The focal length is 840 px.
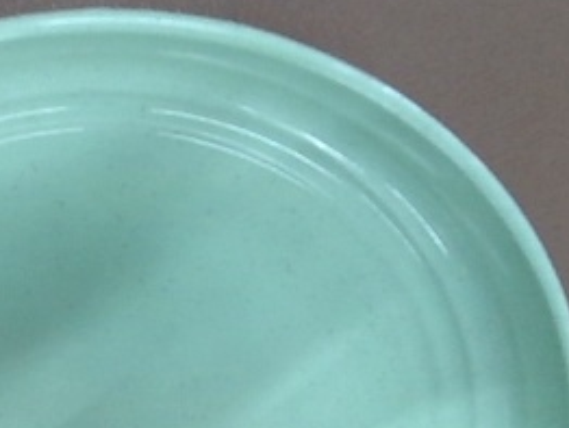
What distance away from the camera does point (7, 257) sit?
0.518 feet

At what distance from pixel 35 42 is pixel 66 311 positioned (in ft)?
0.186

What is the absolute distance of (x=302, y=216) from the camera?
0.564 ft

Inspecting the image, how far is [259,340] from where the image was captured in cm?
17.8

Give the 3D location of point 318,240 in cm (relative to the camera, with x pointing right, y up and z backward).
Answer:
(0.6, -0.6, -17.4)

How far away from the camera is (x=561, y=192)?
194 millimetres

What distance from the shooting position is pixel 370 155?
0.528 feet

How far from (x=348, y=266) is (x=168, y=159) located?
0.144 feet

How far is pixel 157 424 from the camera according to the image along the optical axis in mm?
176

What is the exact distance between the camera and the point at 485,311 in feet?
0.580

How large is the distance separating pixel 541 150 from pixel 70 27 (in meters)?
0.106

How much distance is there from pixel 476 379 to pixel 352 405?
0.026 m

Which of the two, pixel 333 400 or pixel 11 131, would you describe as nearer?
pixel 11 131

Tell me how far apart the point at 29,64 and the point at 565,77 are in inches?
4.33

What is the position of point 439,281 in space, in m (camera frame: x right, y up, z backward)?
(0.030, -0.014, -0.177)

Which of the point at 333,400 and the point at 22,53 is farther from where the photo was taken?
the point at 333,400

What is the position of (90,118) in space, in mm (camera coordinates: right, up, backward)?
(-36, 18, -153)

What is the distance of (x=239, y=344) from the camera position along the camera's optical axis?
0.177 m

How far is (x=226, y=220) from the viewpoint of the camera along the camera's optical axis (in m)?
0.169
